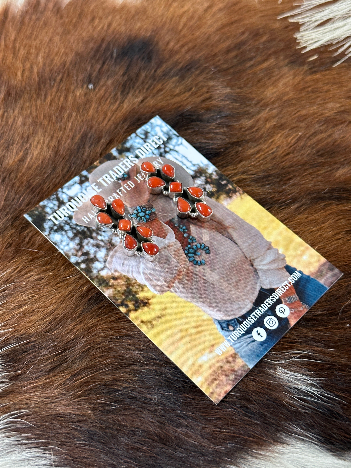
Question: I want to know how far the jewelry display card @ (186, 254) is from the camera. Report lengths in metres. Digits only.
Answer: 0.201

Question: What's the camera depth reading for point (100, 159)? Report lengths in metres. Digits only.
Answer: 0.215

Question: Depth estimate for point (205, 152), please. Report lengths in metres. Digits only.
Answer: 0.215

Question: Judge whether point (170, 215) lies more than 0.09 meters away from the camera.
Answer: Yes.

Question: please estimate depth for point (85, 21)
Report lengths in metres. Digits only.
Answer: 0.227

